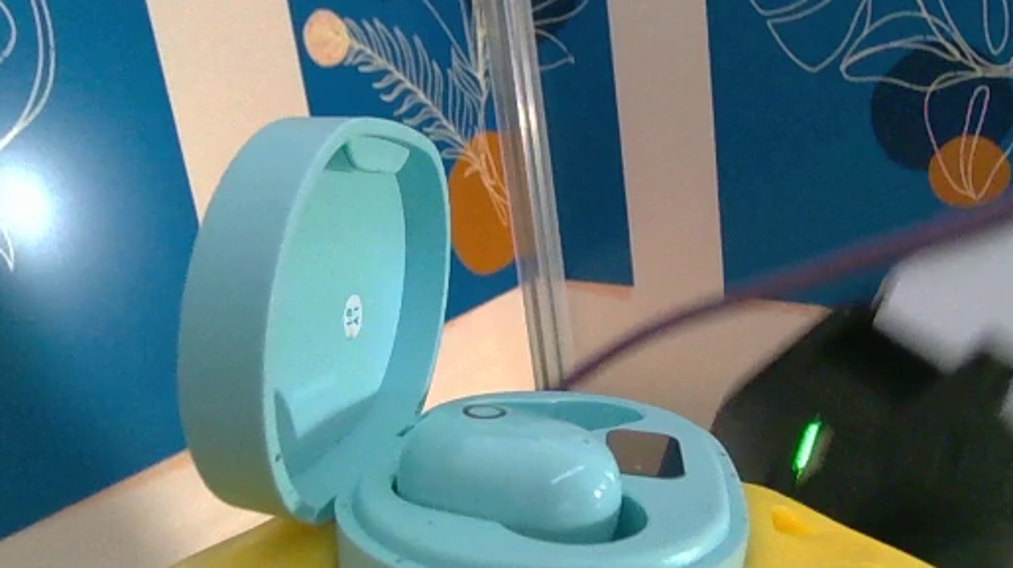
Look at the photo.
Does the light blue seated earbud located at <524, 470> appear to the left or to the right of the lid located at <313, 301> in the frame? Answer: right
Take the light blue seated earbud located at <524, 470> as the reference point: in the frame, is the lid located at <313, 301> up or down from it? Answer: up
